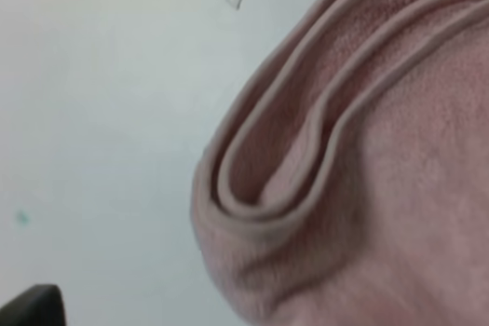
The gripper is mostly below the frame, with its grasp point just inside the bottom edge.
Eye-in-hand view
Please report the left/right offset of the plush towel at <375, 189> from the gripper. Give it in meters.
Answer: 0.049 m to the right.
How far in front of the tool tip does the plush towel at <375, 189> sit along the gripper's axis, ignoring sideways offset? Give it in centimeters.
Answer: 13.2 cm.
